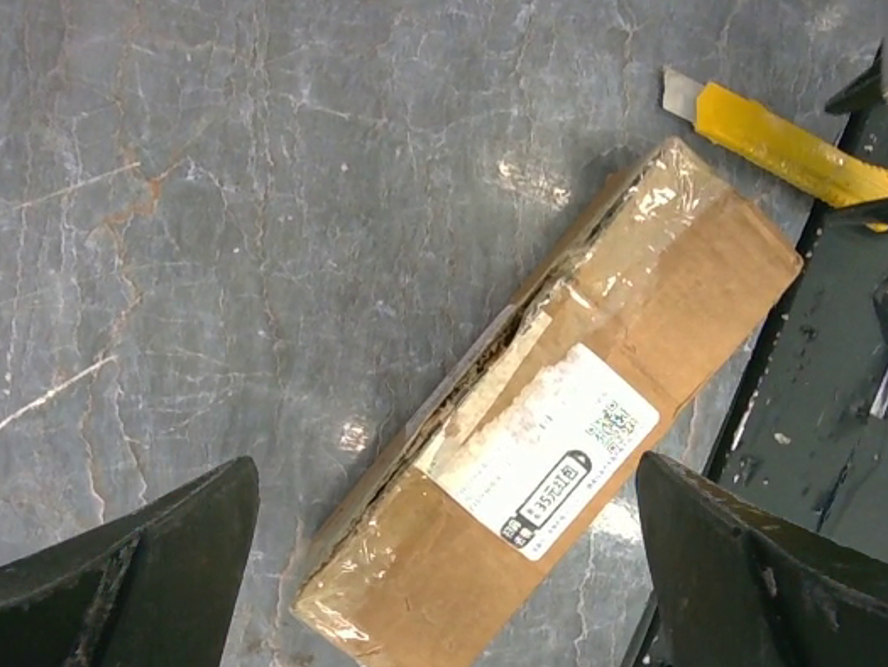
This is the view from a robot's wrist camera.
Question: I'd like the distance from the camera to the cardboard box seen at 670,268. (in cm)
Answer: 25 cm

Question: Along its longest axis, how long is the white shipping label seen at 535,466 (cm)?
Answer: 8 cm

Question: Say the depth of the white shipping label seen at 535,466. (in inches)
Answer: 10 in

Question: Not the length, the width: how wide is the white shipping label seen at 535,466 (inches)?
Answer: 2 in

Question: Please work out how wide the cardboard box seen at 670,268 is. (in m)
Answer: 0.08 m

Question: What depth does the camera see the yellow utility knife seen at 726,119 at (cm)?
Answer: 31 cm

